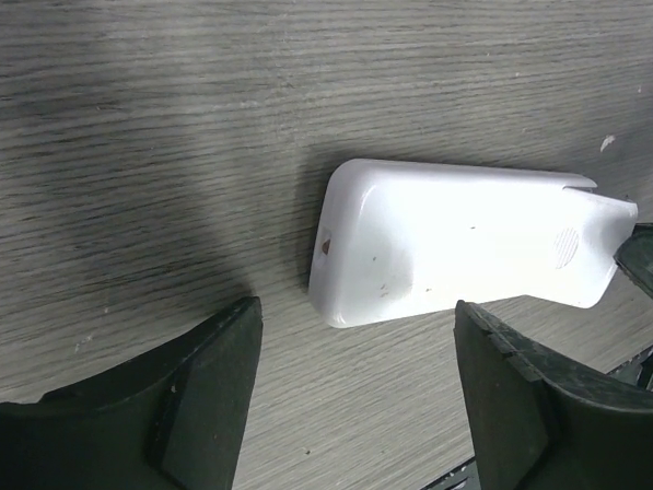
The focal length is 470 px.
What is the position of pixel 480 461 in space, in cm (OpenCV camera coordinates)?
(3.9, 5.5, 11.6)

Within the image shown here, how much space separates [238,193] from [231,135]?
1.6cm

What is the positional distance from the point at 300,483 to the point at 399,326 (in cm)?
8.3

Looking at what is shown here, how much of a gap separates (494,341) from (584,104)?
0.464ft

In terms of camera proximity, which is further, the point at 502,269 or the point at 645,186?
the point at 645,186

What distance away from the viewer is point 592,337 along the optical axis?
0.980 ft

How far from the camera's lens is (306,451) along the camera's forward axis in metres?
0.198

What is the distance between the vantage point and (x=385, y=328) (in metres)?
0.190

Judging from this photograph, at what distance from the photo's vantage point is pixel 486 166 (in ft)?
0.585

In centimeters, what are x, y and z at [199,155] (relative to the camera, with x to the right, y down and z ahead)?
(-3.2, -2.3, 12.5)

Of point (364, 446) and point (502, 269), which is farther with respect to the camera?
point (364, 446)

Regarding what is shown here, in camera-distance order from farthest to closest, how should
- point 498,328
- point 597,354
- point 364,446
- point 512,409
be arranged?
1. point 597,354
2. point 364,446
3. point 498,328
4. point 512,409

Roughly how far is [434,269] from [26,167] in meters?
0.117

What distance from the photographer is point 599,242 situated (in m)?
0.192

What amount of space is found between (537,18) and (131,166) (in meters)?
0.142

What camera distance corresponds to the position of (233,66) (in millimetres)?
119

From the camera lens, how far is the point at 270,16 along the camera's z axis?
0.118m

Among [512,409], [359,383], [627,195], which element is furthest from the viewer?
[627,195]

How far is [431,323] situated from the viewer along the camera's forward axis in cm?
20.4

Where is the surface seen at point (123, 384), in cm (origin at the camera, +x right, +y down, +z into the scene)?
(-3.5, 2.4, 8.4)

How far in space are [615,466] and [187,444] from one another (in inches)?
2.84

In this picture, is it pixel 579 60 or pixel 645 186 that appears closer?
pixel 579 60

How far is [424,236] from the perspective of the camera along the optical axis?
0.493ft
